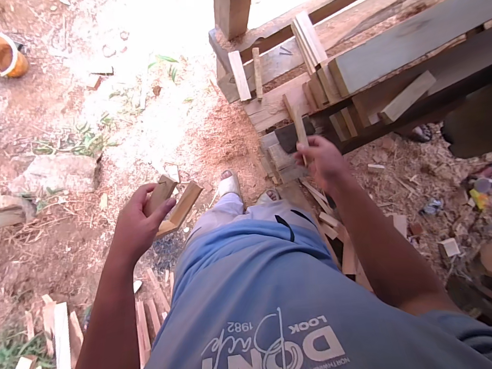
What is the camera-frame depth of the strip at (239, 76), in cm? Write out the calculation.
Edge pixels: (232, 51), (246, 100)
Physical size across the line of sight ≈ 14.7 cm
Size in pixels = √((246 − 232)² + (100 − 51)²) = 51 px
Focal length ≈ 230 px
Depth = focal length × physical size / size in pixels = 230 × 14.7 / 51 = 66.3 cm
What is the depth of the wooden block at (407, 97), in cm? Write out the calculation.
Edge pixels: (382, 121), (432, 74)
Physical size across the line of sight ≈ 15.0 cm
Size in pixels = √((432 − 382)² + (121 − 74)²) = 69 px
Depth = focal length × physical size / size in pixels = 230 × 15.0 / 69 = 50.0 cm
